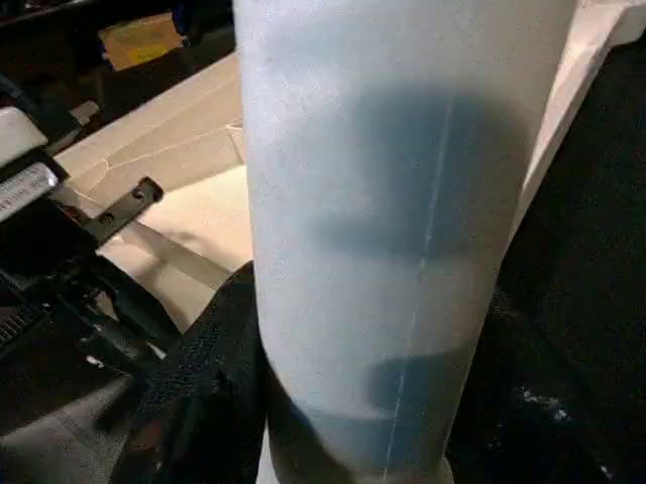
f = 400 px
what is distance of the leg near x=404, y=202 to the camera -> ~49 mm
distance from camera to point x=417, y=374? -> ~62 mm
